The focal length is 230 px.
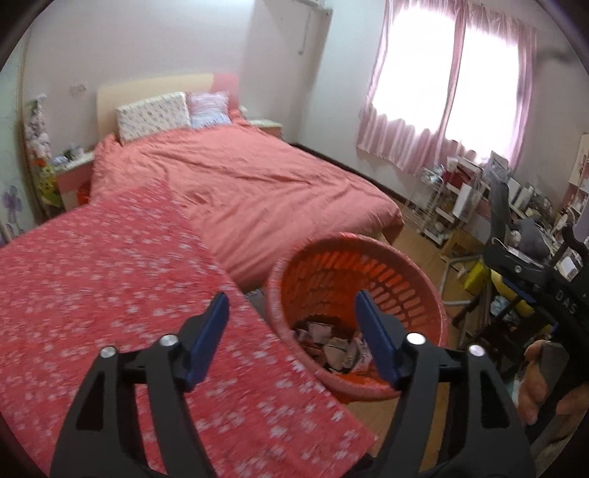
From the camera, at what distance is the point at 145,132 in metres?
1.40

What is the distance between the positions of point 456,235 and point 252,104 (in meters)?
2.46

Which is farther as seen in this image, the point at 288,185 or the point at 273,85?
the point at 273,85

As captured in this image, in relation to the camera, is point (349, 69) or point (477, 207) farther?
point (349, 69)

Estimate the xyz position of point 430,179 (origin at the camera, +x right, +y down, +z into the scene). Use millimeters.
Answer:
(1163, -529, 1624)

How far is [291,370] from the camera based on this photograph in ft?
0.62

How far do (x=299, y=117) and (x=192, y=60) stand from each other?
5.539ft

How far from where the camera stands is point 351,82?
2122 mm

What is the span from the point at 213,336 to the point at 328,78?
3084 mm

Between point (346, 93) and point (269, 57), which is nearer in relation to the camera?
point (269, 57)

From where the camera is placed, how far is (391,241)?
4.267ft

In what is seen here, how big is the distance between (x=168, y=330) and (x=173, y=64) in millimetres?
2313

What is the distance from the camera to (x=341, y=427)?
0.15m

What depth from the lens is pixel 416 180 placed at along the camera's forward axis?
202.5cm

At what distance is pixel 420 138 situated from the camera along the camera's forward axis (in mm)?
1772

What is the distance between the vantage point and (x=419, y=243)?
1.70 m

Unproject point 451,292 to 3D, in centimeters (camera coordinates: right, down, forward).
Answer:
(111.8, 35.8, 129.0)
